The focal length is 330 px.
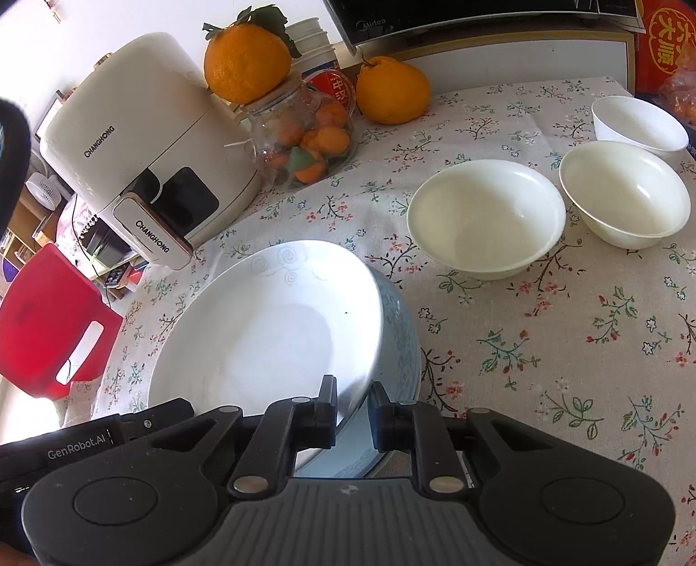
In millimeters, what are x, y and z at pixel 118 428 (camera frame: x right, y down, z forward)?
(-111, 68, 121)

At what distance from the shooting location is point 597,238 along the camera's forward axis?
207mm

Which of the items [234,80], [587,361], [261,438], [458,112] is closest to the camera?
[261,438]

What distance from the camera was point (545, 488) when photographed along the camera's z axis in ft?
0.151

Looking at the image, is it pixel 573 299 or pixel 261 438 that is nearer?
pixel 261 438

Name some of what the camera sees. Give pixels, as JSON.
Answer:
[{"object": "red chair", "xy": [44, 322]}, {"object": "pale blue patterned plate", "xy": [401, 344]}]

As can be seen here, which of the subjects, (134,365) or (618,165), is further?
(134,365)

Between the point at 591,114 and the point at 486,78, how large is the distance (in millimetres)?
180

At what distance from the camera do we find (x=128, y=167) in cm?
31.5

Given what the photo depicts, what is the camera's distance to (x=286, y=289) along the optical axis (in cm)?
21.3

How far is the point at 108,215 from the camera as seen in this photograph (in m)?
0.354

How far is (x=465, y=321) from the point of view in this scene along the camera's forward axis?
218 millimetres

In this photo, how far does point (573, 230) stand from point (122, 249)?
1.091 metres

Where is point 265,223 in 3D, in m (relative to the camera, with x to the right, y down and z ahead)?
(-0.096, -0.070, 0.380)

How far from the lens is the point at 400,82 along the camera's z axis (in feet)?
1.185

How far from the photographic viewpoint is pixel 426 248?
22.5 centimetres

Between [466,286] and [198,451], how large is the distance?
0.697 feet

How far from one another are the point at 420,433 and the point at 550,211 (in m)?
0.202
